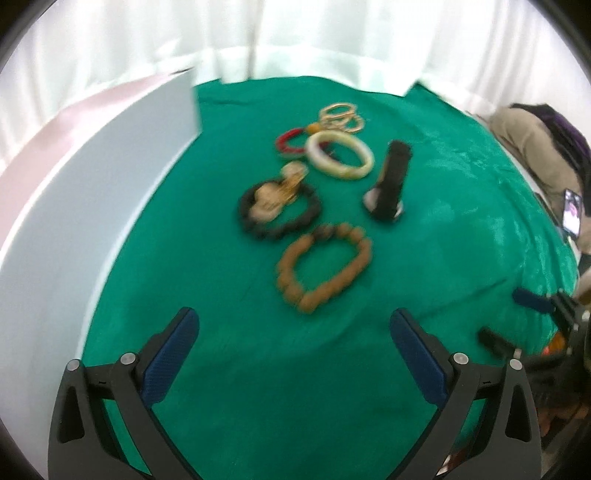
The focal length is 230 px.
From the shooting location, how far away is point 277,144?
9.89 inches

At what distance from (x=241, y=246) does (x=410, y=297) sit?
137mm

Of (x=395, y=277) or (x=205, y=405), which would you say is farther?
(x=395, y=277)

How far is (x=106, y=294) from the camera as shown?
137mm

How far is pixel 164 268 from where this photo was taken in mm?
156

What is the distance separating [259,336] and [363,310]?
0.235ft

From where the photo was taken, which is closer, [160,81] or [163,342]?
[163,342]

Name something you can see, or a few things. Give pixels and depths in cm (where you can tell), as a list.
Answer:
- brown bead bracelet (323, 267)
- tall white board (92, 206)
- black bead bracelet (279, 210)
- red bracelet (288, 150)
- black watch (388, 184): 16.7 cm
- pale bangle (340, 155)

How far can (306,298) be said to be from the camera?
14.6 centimetres

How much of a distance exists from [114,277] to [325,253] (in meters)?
0.176

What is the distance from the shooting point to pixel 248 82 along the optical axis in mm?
401

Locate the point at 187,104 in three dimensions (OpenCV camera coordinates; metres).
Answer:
(-0.126, -0.169, 0.213)

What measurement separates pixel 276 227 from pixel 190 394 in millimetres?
137

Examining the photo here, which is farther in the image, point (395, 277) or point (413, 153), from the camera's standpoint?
point (413, 153)

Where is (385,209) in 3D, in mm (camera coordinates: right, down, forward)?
(79, -31, 180)

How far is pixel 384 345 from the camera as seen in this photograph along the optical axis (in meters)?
0.132

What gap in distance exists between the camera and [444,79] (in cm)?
47.9

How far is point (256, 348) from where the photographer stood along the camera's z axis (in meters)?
0.129
